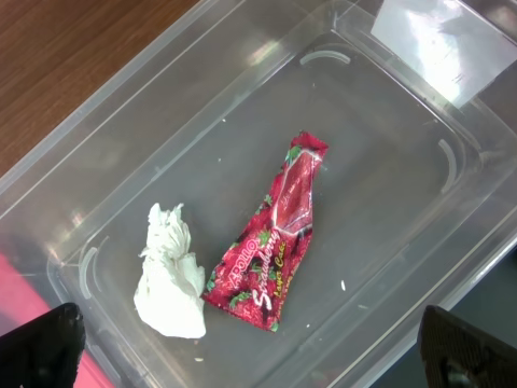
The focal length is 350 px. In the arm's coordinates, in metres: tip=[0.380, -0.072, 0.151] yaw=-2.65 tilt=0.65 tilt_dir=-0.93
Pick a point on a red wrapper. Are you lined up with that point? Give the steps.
Red wrapper: pixel (270, 253)
Where the gripper would land if it went straight down: (275, 289)
Offset right in the picture ~ -0.003 m
Offset up in the picture ~ 0.024 m
Picture right, in the arm's axes = (cos(yaw), sin(yaw)) = (cos(-2.65), sin(-2.65)) = (-0.882, -0.472)
Picture up, in the arm's axes = (-sin(yaw), cos(yaw)) = (0.472, -0.882)
Move = offset right * picture right + offset up * picture up = -0.003 * (-0.882, -0.472) + 0.024 * (0.472, -0.882) = (0.014, -0.020) m
Goal = tip + move = (0.380, -0.072) + (0.014, -0.020) = (0.394, -0.092) m
Distance to move = sqrt(0.014**2 + (-0.020)**2) = 0.024 m
Lined up (within 0.02 m)? 0.024 >= 0.02, so no
